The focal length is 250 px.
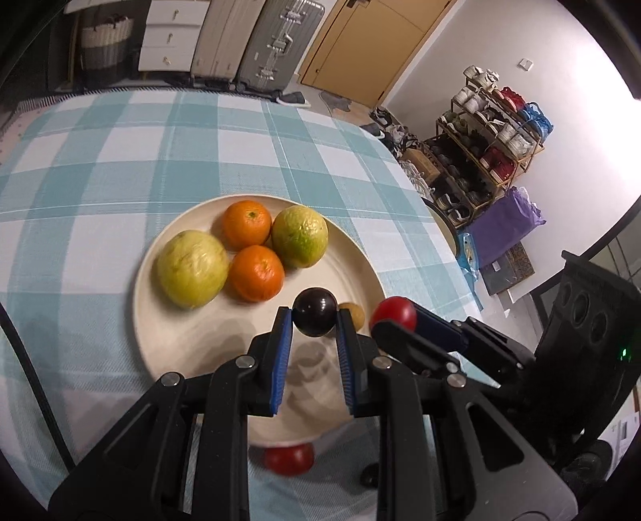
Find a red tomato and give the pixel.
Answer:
(394, 314)

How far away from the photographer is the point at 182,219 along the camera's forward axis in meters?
0.19

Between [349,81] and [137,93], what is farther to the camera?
[349,81]

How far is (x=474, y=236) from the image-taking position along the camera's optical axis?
4.700 ft

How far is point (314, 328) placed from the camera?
0.407 ft

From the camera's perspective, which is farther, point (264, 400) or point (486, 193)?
point (486, 193)

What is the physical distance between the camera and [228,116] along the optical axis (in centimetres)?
34.4

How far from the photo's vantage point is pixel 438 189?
1703mm

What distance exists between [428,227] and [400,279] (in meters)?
0.17

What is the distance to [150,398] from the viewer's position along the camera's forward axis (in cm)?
5.3

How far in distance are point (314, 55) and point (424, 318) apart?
2.44 m

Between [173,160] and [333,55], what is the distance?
7.629 ft

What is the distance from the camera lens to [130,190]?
0.20 meters

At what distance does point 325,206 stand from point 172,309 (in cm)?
22.1

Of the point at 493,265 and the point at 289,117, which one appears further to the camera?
the point at 493,265

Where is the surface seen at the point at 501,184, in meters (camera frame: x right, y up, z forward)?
(1.258, 0.449, 1.266)

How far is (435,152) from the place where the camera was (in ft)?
5.44

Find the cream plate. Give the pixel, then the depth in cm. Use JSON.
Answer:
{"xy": [160, 332], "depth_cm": 15.0}

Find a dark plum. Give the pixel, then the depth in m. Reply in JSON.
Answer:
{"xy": [314, 311], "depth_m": 0.123}

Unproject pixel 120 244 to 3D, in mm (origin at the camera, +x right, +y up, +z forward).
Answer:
(-177, 7, 174)
